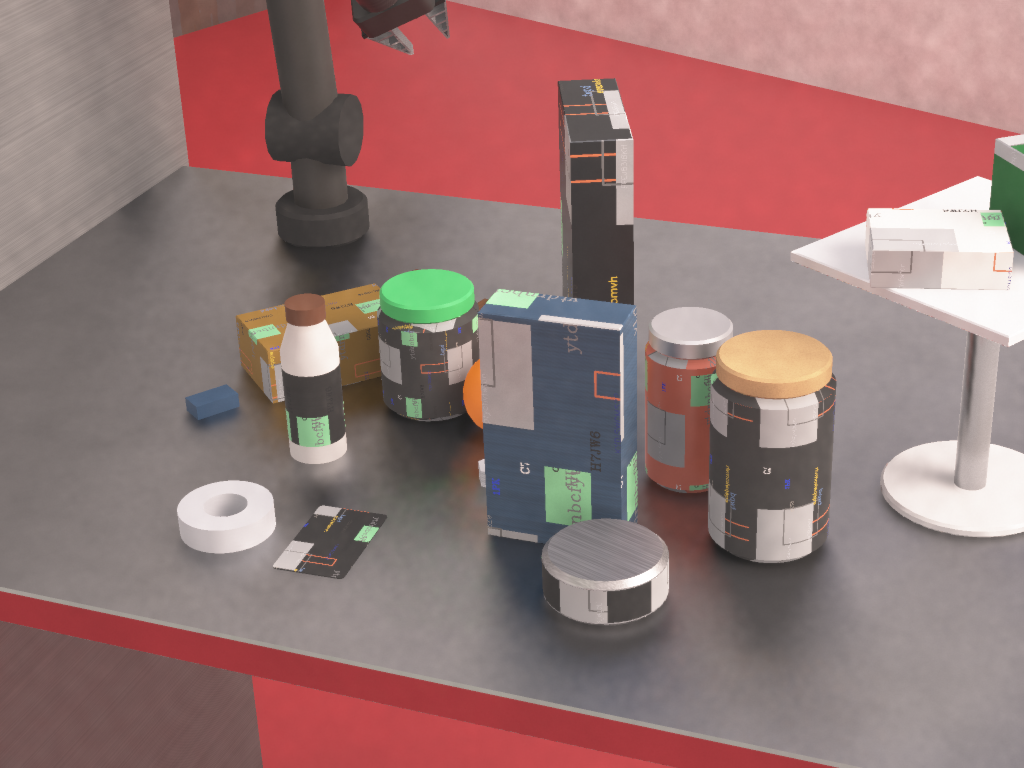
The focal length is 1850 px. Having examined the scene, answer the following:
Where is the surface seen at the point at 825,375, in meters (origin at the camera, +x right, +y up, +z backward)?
(0.207, 0.006, -1.220)

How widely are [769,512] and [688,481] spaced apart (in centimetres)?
11.1

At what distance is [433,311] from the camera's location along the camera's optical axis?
1.423 m

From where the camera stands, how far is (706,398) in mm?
1317

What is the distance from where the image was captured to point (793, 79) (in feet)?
16.027

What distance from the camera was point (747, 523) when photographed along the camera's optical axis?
125.7cm

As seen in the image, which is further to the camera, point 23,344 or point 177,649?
point 23,344

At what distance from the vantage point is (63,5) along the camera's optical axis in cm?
175.3

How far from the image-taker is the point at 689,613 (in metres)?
1.223

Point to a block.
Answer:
(212, 402)

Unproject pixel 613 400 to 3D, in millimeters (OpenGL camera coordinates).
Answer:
(68, -11, -1231)

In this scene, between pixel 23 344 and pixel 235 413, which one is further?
pixel 23 344

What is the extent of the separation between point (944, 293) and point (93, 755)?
3.864 ft

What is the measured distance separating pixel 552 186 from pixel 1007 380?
283.5 cm

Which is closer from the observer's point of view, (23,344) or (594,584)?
(594,584)

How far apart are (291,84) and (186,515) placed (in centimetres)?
54.7

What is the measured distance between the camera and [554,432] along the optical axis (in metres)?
1.258

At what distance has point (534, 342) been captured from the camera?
123.1cm
